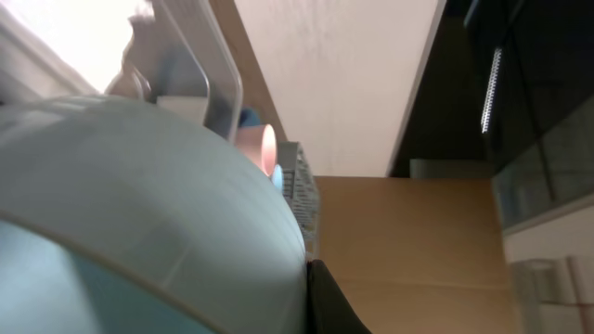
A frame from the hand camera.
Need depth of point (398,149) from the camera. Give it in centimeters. 102.6 cm.
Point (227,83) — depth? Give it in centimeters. 30.0 cm.
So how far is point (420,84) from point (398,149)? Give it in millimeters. 333 mm.
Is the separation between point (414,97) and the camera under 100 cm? Yes.
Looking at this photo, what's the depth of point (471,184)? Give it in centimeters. 118.0 cm.
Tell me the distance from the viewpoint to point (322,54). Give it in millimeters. 635 mm.
